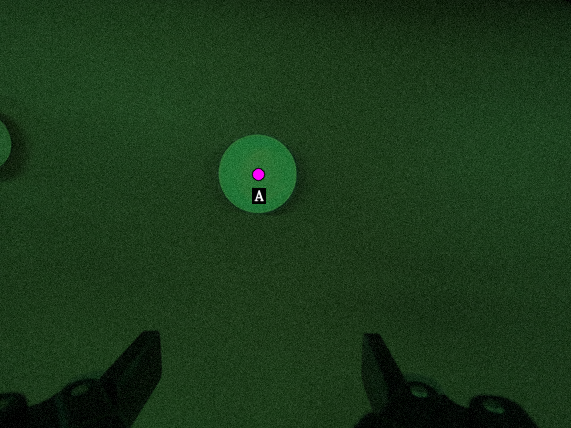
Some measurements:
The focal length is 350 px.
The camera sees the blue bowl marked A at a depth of 56.7 cm.
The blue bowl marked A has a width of 12.4 cm.
